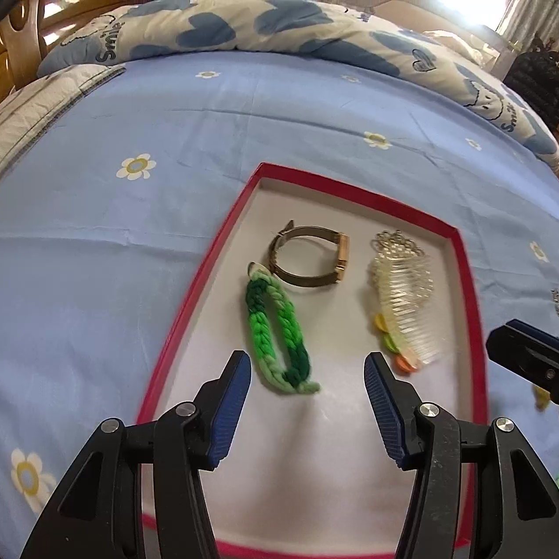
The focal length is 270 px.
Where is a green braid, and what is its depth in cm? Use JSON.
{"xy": [293, 379], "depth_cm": 15.5}
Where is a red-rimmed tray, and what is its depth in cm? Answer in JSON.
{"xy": [308, 488], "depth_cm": 12.9}
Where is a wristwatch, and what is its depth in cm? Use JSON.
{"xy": [291, 230], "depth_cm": 21.6}
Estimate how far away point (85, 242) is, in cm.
17.2
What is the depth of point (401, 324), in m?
0.199
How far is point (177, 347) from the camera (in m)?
0.144
